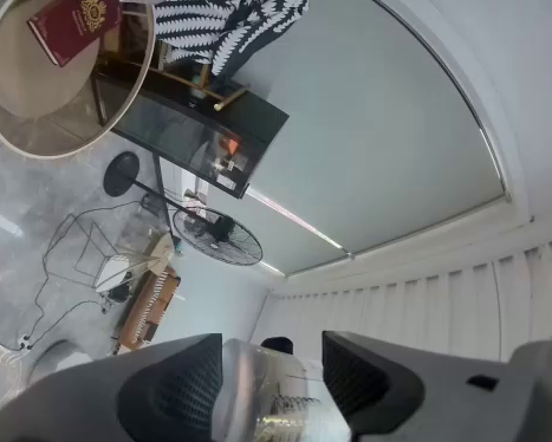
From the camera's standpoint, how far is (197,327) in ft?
10.59

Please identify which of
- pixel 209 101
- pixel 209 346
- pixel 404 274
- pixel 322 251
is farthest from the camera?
pixel 322 251

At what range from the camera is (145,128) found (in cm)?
77.0

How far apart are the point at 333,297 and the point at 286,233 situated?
1.27 meters

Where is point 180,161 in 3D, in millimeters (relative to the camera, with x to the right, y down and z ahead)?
(-524, -341, 909)

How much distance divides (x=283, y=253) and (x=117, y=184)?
7.720 ft

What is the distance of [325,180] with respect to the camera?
4.992ft

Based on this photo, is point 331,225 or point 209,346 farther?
point 331,225

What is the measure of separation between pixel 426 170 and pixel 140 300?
4347 millimetres

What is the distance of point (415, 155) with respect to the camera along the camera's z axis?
1.06 m

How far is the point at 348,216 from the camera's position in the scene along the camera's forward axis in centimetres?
176.5

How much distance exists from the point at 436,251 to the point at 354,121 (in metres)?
1.42

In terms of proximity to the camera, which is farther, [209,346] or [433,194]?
[433,194]

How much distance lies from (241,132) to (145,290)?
3.47 metres

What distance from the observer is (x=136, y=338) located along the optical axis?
2.44 m

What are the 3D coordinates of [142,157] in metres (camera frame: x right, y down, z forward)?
(-1.267, -0.641, 1.455)

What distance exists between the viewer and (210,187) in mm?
2078

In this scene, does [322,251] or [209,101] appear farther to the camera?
[322,251]

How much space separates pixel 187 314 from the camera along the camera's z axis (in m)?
3.25

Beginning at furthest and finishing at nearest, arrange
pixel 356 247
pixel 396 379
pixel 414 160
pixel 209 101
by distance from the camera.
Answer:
pixel 356 247, pixel 414 160, pixel 209 101, pixel 396 379

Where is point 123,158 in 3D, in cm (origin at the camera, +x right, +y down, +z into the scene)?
(-124.3, -54.9, 118.7)

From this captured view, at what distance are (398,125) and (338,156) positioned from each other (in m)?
0.48

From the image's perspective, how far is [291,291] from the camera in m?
3.42
